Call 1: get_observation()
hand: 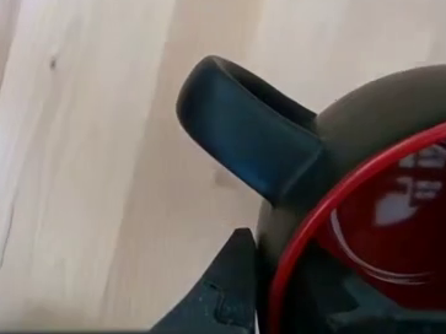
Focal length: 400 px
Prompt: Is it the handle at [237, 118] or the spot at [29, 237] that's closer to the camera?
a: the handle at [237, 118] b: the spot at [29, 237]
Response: a

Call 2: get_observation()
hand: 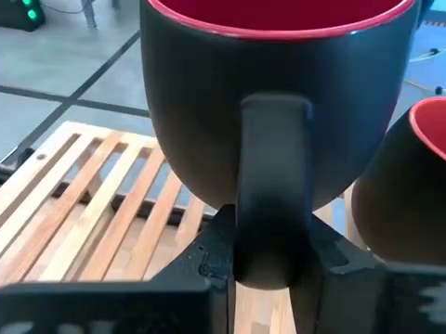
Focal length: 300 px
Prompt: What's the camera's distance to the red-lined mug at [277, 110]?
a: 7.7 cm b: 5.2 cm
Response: a

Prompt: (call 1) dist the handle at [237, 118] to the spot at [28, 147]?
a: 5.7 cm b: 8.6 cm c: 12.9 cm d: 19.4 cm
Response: d

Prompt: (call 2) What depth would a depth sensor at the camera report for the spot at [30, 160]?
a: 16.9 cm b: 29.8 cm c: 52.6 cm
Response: b

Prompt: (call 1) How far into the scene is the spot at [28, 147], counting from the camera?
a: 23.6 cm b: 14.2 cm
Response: a

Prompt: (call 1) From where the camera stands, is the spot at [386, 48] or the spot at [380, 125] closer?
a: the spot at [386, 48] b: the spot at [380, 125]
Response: b

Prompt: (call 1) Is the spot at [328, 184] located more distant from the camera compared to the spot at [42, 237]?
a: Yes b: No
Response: b

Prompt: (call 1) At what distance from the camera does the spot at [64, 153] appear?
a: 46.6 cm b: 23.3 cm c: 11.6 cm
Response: b

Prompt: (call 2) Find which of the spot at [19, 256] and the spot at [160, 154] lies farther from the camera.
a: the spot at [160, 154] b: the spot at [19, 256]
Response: a

